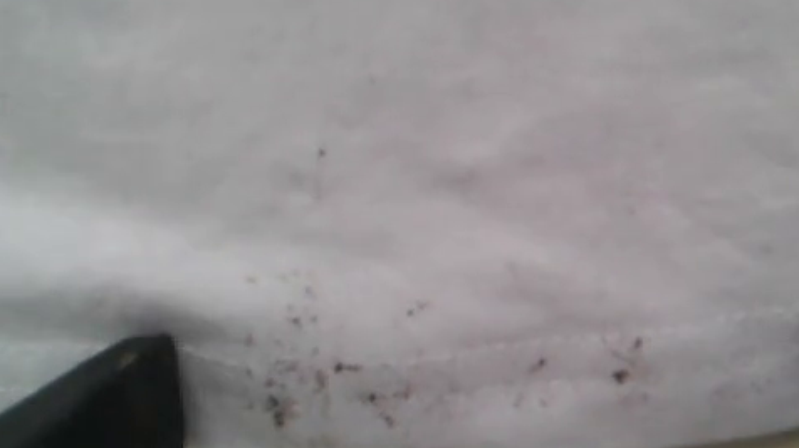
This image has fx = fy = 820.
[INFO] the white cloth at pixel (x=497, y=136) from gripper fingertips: 38 mm
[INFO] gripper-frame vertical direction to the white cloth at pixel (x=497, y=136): up
